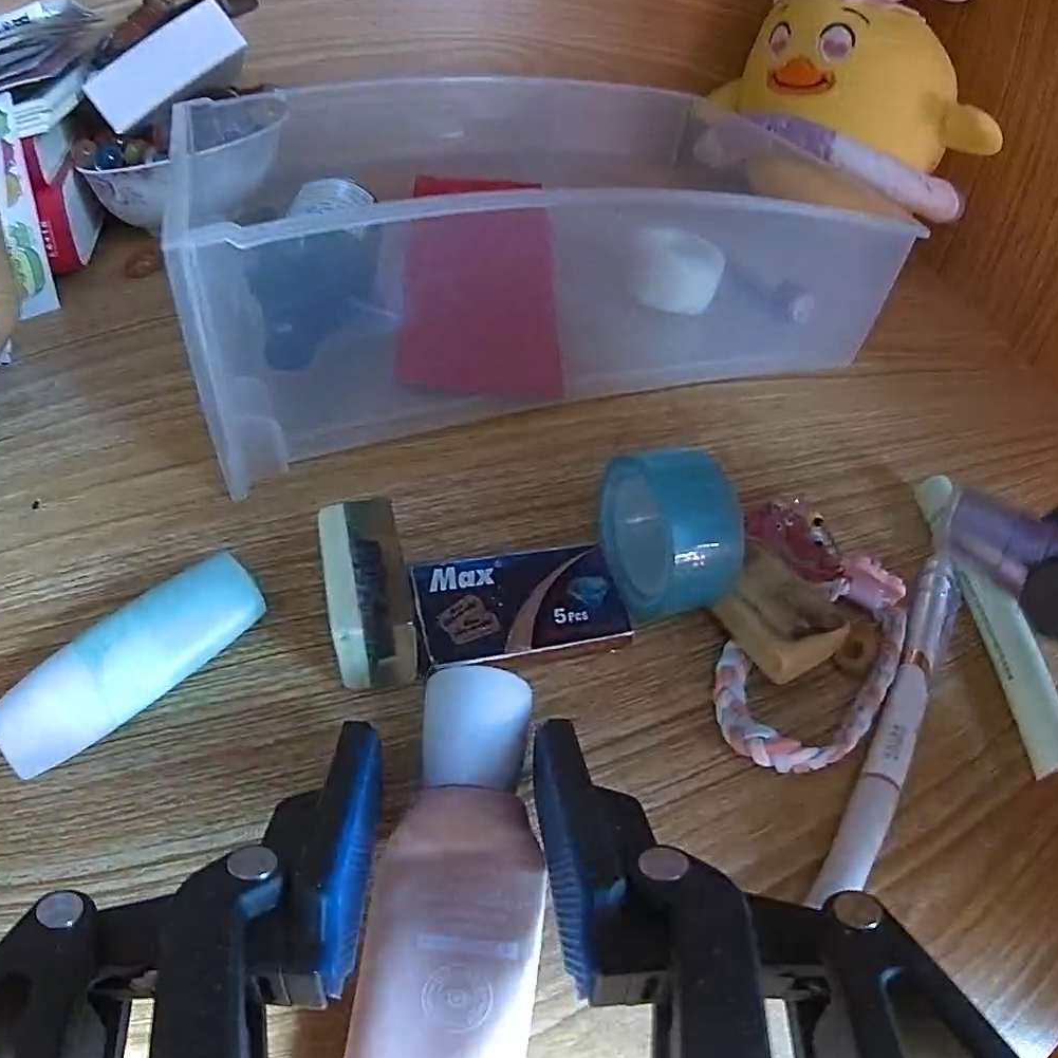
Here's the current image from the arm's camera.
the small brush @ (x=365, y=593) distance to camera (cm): 12.9
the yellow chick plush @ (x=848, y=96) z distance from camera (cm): 23.4
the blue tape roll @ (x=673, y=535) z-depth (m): 0.128
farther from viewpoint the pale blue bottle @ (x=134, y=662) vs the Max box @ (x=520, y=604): Max box
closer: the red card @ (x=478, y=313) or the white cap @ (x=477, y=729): white cap
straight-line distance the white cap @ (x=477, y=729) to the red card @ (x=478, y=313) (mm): 103
